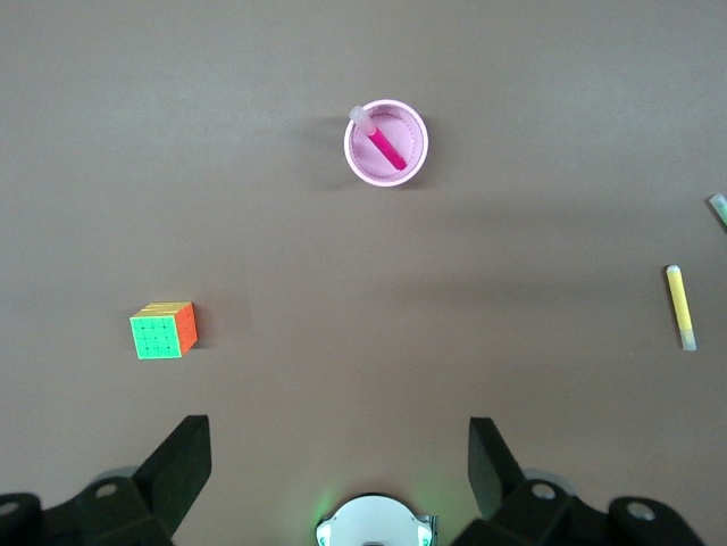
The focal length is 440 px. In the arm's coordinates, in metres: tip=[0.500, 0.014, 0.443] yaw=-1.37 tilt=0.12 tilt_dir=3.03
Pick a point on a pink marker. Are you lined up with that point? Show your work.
Pink marker: at (359, 116)
Spot straight below the gripper: (370, 258)
Gap right in the image ~ -0.006 m
Gap up in the image ~ 0.167 m
Image right, in the arm's axes = (cos(yaw), sin(yaw)) = (cos(-1.37), sin(-1.37)) = (0.199, -0.980)
Image up, in the arm's axes = (-sin(yaw), cos(yaw)) = (0.980, 0.199)
Move = gap right * image right + gap up * image up = -0.006 * (0.199, -0.980) + 0.167 * (0.980, 0.199) = (0.162, 0.039) m
Goal = tip + move = (0.500, 0.014) + (0.162, 0.039) = (0.662, 0.053) m
Distance to move = sqrt(0.162**2 + 0.039**2) = 0.167 m
Lined up (within 0.02 m)? 0.167 >= 0.02, so no
